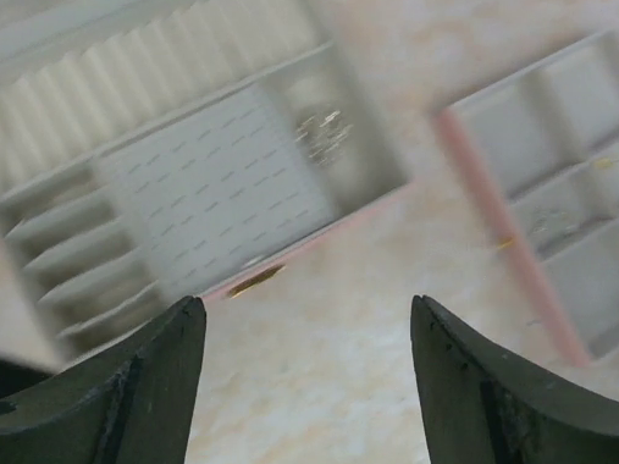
Q: Seen from the camera, which is farther off, point (231, 386) or point (110, 68)?
A: Point (231, 386)
Q: What's the distance from my viewpoint to the pink box at (208, 192)?
A: Roughly 30.7 cm
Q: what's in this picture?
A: a blurry view from above of two open pink-edged boxes with pale grey compartments, holding a few small shiny things, on a mottled cream surface.
Q: Estimate, in the real 3D scene, the distance from point (352, 109) to the pink box at (208, 192).
A: Roughly 10.7 cm
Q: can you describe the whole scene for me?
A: two open organizer boxes with pale linings and pinkish edges sit at an angle on a cream and peach mottled surface. the left one has ridged rows, a flat panel with slots and a compartment with a small silvery pile, while the one on the right is cut off by the edge of the photo. two dark gripper fingers poke in from the bottom, and the whole shot is a bit blurry.
Q: So how far away from us is point (357, 29) in this picture?
A: Roughly 41.5 cm
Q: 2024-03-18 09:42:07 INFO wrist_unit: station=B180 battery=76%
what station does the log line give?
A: the station is B180.
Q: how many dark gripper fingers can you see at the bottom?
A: there are two.
